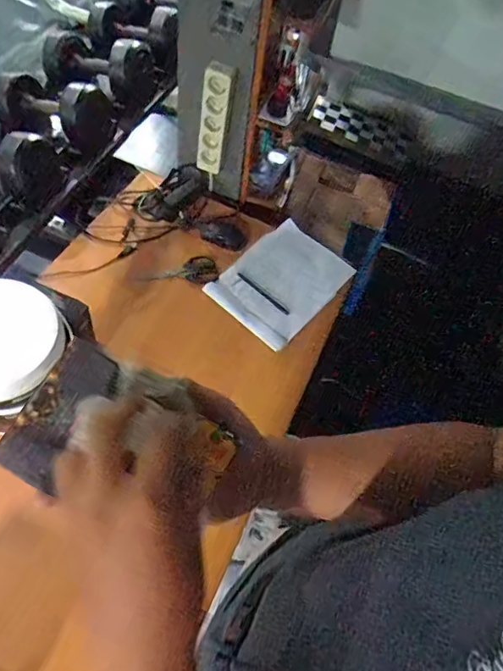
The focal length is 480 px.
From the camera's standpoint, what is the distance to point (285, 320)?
1.079m

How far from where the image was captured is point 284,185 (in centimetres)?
136.1

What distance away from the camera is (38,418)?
0.356m

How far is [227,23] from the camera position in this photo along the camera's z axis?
3.205 feet

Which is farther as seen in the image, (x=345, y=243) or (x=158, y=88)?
(x=345, y=243)

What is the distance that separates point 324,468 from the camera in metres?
0.428

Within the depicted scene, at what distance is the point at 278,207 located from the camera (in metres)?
1.353

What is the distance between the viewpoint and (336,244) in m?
1.930

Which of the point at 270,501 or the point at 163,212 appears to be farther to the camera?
the point at 163,212

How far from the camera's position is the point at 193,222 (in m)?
1.173

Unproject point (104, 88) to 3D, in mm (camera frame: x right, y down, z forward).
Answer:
(-441, -741, 1421)

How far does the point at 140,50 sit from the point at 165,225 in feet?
1.851

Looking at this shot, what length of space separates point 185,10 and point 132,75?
1.611 feet

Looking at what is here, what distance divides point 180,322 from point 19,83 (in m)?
0.781

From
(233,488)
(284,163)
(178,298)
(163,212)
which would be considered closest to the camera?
(233,488)

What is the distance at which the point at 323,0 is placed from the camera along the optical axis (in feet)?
5.354

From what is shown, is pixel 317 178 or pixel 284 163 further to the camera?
pixel 317 178

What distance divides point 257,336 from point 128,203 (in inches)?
19.25

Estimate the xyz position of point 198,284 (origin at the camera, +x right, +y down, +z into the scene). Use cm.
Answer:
(-12.0, -11.6, 107.9)

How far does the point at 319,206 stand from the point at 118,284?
105.2 centimetres

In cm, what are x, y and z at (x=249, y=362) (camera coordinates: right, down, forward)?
(-0.5, 6.1, 110.1)

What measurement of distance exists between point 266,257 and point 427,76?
105.9 centimetres

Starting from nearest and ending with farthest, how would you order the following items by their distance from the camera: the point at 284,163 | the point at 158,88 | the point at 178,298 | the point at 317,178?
the point at 178,298
the point at 284,163
the point at 158,88
the point at 317,178
